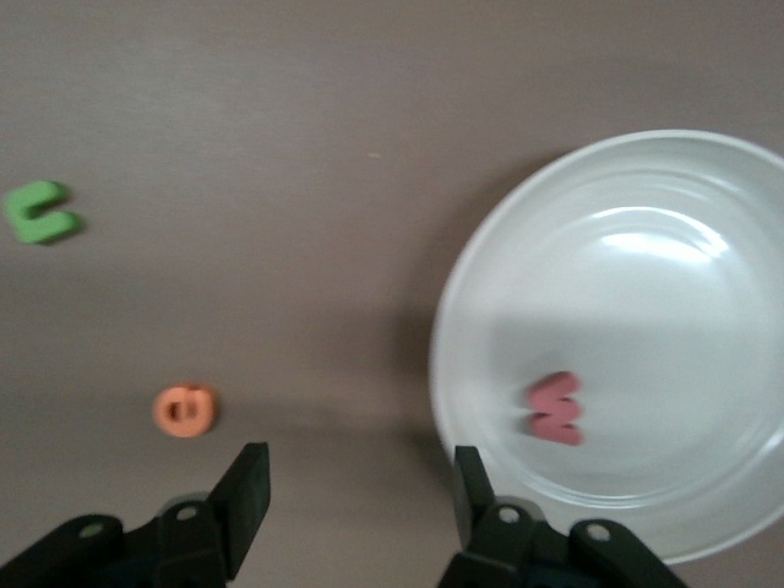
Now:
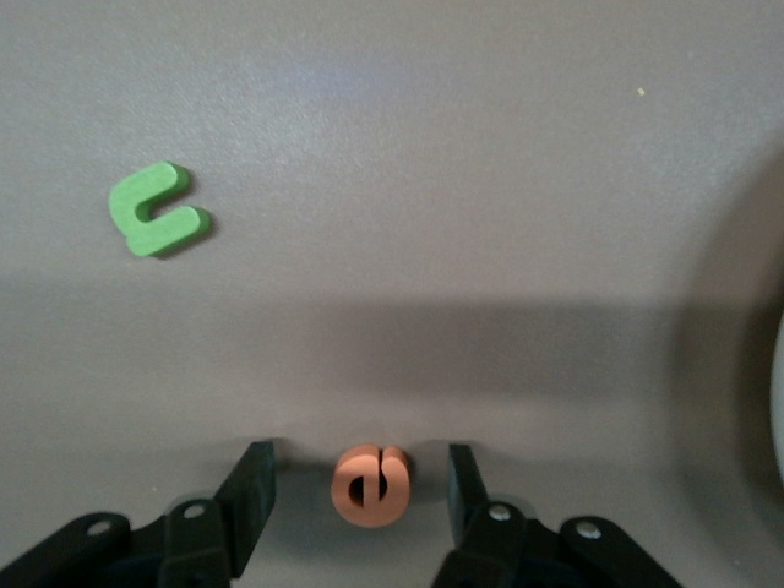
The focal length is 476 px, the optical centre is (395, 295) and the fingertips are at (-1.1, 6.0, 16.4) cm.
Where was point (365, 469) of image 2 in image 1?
[178, 396]
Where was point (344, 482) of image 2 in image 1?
[163, 404]
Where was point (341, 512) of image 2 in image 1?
[160, 424]
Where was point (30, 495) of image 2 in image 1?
out of view
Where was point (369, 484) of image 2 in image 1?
[180, 406]
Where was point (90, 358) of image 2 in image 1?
out of view
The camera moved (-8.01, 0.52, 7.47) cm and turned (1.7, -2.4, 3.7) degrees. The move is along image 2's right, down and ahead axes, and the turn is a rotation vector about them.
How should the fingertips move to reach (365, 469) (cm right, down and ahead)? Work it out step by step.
Match in image 1: (178, 396)
Lens distortion: small
Corrected for the turn = (178, 396) rotated by (-1.7, 2.4, -3.7) degrees = (207, 422)
Disparity in x = 207 - 365 = -158 px
Pixels from centre = 207 - 395 = -188 px
Depth = (focal length * move right - pixels from centre * move ahead) / disparity = (476 * (-8.01) - (-188) * 7.47) / (-158) = (-3812.76 - (-1404.36)) / (-158) = -2408.4 / (-158) = 15.2 cm
Right of the camera = (x - centre x) * depth / focal length = (365 - 395) * 15.2 / 476 = -1.0 cm
Down from the camera = (y - centre y) * depth / focal length = (469 - 295) * 15.2 / 476 = 5.6 cm
Offset = (right, down, depth) - fingertips = (-1.0, 5.6, 15.2) - (-1.1, 6.0, 16.4) = (0.1, -0.4, -1.2) cm
Between the fingers? yes
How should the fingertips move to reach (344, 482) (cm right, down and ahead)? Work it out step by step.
Match in image 1: (163, 404)
Lens distortion: small
Corrected for the turn = (163, 404) rotated by (-1.7, 2.4, -3.7) degrees = (193, 431)
Disparity in x = 193 - 344 = -151 px
Pixels from centre = 193 - 395 = -202 px
Depth = (focal length * move right - pixels from centre * move ahead) / disparity = (476 * (-8.01) - (-202) * 7.47) / (-151) = (-3812.76 - (-1508.94)) / (-151) = -2303.82 / (-151) = 15.3 cm
Right of the camera = (x - centre x) * depth / focal length = (344 - 395) * 15.3 / 476 = -1.6 cm
Down from the camera = (y - centre y) * depth / focal length = (482 - 295) * 15.3 / 476 = 6.0 cm
Offset = (right, down, depth) - fingertips = (-1.6, 6.0, 15.3) - (-1.1, 6.0, 16.4) = (-0.5, 0.0, -1.1) cm
Between the fingers? yes
